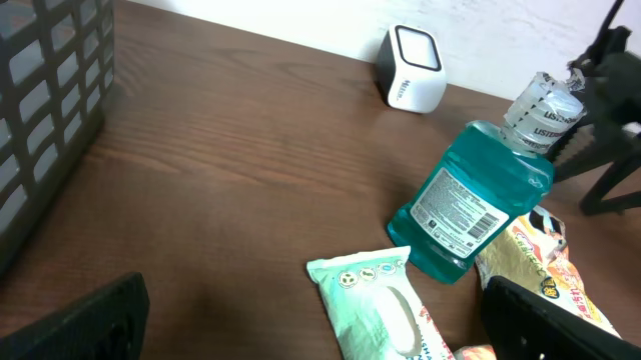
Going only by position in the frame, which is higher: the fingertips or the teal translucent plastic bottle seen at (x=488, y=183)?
the teal translucent plastic bottle seen at (x=488, y=183)

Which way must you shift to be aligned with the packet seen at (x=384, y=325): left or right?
right

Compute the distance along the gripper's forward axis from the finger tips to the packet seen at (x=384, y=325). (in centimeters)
roughly 7.4 cm

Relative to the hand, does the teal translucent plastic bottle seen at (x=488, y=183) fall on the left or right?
right

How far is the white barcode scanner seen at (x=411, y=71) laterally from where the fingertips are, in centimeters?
12.4 cm to the right

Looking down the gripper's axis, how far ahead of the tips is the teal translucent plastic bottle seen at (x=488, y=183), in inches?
roughly 5.0 in

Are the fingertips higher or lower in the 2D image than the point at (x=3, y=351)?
higher

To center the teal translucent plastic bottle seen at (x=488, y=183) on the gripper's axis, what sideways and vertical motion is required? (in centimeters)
11.3 cm to the right, 2.6 cm down

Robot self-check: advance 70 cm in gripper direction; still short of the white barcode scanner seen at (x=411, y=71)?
nope

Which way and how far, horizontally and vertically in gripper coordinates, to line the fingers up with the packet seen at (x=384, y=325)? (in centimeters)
3.9 cm to the right, 10.1 cm down

